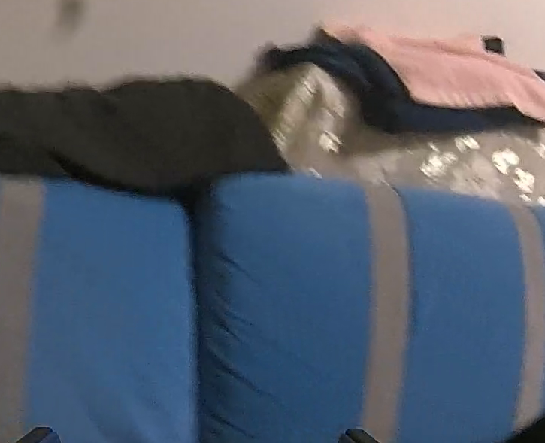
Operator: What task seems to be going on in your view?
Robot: It isn't clear, as no object is visibly being handled, but it may involve the cloth items lying along the top of the sofa.
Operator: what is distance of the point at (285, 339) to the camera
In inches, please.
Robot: Around 20.4 inches.
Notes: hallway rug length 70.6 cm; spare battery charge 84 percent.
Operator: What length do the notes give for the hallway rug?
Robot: 70.6 cm
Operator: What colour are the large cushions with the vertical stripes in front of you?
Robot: They are blue with greyish stripes.
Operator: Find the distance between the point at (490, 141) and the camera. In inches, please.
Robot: Around 27.4 inches.
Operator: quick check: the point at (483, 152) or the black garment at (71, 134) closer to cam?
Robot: The black garment at (71, 134).
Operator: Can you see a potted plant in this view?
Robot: No, there is no potted plant in view.
